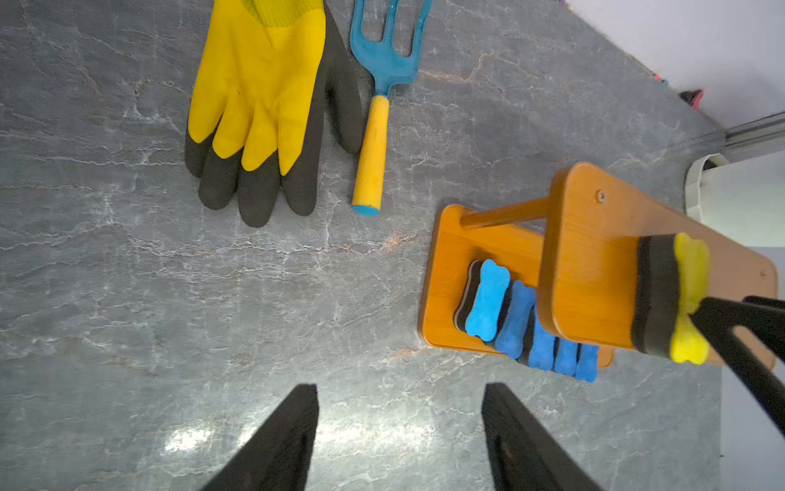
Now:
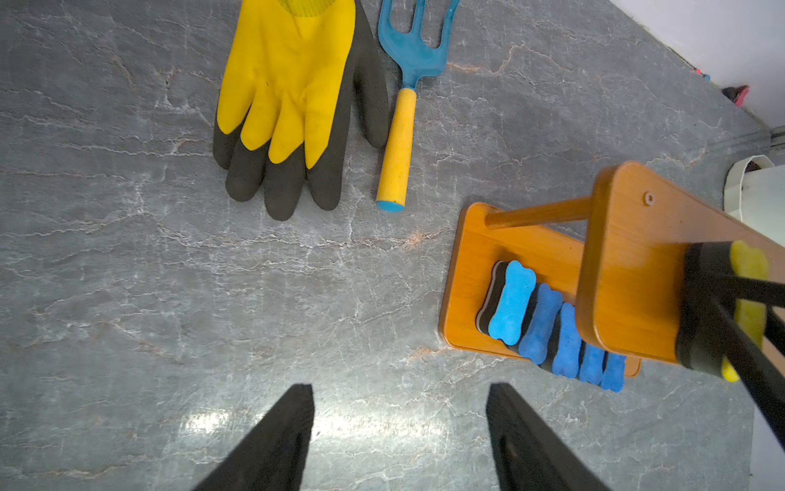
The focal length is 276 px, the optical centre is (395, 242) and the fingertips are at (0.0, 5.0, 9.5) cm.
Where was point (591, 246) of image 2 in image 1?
[548, 242]
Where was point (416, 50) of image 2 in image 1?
[388, 58]
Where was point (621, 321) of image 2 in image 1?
[581, 312]
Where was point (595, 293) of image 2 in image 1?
[553, 286]
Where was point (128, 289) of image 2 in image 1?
[97, 301]
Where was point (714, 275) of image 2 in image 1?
[661, 265]
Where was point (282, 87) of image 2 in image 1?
[254, 96]
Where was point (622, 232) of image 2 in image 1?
[577, 228]
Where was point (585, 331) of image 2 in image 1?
[546, 322]
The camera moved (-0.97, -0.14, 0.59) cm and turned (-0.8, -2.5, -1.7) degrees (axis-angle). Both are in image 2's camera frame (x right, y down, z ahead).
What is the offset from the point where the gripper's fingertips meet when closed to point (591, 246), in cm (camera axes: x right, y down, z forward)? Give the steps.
Same point in image 1: (548, 242)
Lens distortion: small
Corrected for the turn = (548, 242) rotated by (0.8, 2.5, 1.7) degrees = (564, 243)
Shift in x = 564 - 591 = -27 px
Pixels from centre = 564 - 395 = 169 px
Depth = (focal length · move right - pixels from centre · move ahead) / shift = (276 · (-0.97) - 169 · 0.59) / (-27) = (-267.72 - 99.71) / (-27) = -367.43 / (-27) = 13.6 cm
Right of the camera = (x - centre x) · depth / focal length = (591 - 395) · 13.6 / 276 = 9.7 cm
Down from the camera = (y - centre y) · depth / focal length = (246 - 242) · 13.6 / 276 = 0.2 cm
From the fingertips = (right, down, depth) - fingertips = (9.7, 0.2, 13.6) - (0.0, 5.0, 9.5) = (9.7, -4.8, 4.1) cm
Between the fingers? no
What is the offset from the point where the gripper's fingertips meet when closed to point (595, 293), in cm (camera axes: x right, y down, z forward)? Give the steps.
Same point in image 1: (553, 286)
Lens distortion: small
Corrected for the turn = (553, 286) rotated by (0.8, 2.5, 1.7) degrees = (568, 288)
Shift in x = 568 - 595 = -27 px
Pixels from centre = 568 - 395 = 173 px
Depth = (focal length · move right - pixels from centre · move ahead) / shift = (276 · (-0.97) - 173 · 0.59) / (-27) = (-267.72 - 102.07) / (-27) = -369.79 / (-27) = 13.7 cm
Right of the camera = (x - centre x) · depth / focal length = (595 - 395) · 13.7 / 276 = 9.9 cm
Down from the camera = (y - centre y) · depth / focal length = (293 - 242) · 13.7 / 276 = 2.5 cm
From the fingertips = (right, down, depth) - fingertips = (9.9, 2.5, 13.7) - (0.0, 5.0, 9.5) = (9.9, -2.5, 4.2) cm
Between the fingers? no
